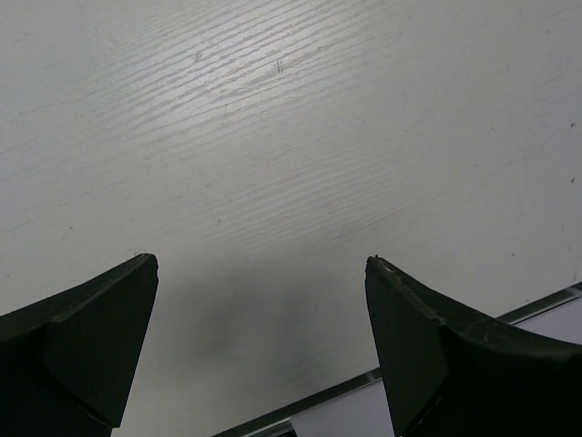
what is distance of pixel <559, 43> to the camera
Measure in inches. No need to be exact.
10in
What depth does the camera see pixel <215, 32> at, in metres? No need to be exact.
0.23m
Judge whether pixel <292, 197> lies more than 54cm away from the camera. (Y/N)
N
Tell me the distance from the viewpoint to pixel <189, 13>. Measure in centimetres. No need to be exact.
23cm
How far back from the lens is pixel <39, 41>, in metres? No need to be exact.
0.22m
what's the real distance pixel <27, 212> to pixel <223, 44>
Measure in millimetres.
156mm
